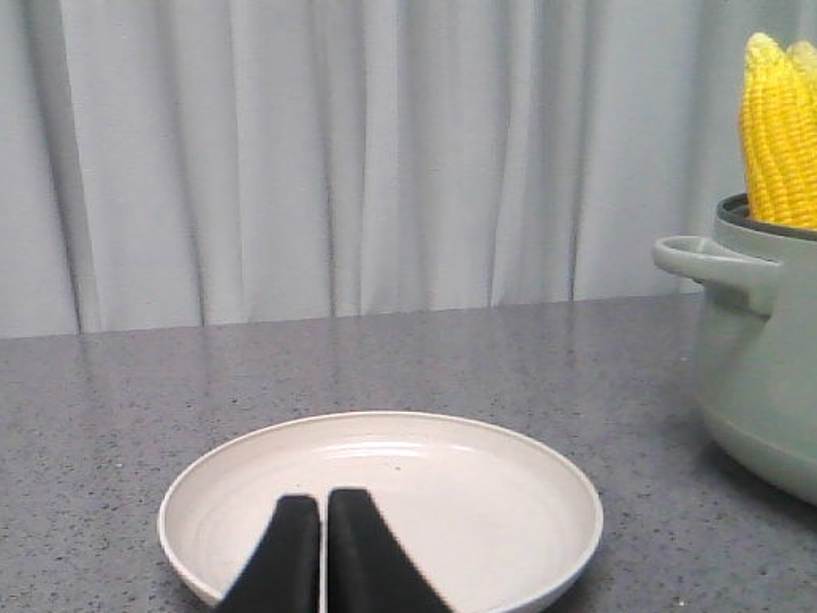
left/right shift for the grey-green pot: Right 209 mm
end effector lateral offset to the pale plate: Right 89 mm
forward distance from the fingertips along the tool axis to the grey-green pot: 229 mm
